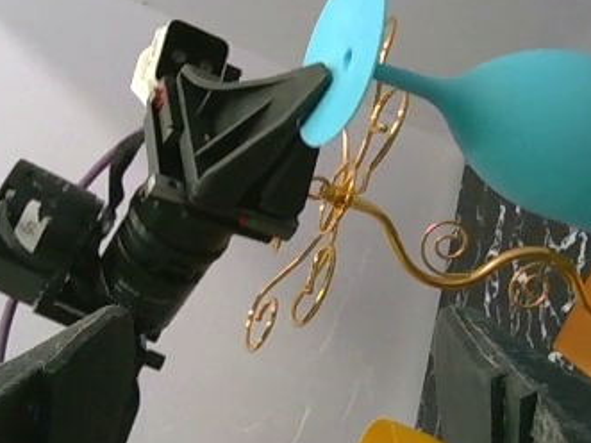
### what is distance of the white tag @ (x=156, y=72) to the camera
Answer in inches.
16.1 inches.

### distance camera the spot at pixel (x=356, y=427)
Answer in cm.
91.1 centimeters.

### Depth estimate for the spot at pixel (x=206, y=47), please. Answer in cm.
43.3 centimeters.

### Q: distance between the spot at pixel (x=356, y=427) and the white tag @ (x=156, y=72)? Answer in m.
0.635 meters.

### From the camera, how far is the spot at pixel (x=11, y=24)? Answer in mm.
889 millimeters.

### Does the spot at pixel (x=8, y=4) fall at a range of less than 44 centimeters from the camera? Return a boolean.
False

